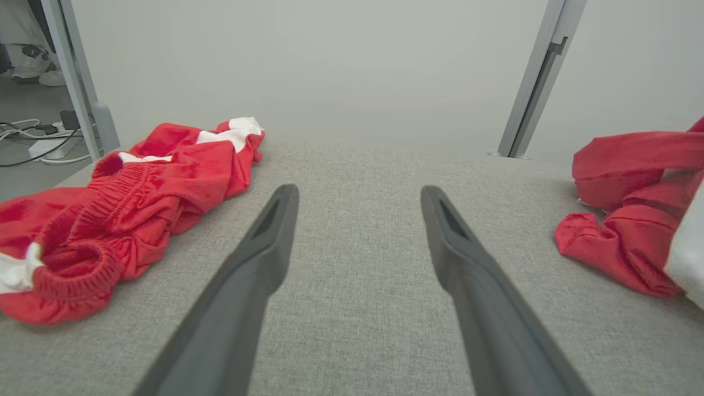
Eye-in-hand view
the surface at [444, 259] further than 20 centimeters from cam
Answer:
No
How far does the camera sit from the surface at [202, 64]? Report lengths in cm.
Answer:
71.3 centimeters or so.
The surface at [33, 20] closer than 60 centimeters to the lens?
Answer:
No
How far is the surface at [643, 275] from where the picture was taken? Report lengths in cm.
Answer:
Somewhere near 22.9 centimeters.
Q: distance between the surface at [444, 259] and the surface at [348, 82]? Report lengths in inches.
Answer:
Best guess: 26.2 inches.
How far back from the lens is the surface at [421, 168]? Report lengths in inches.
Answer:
Maybe 14.6 inches.
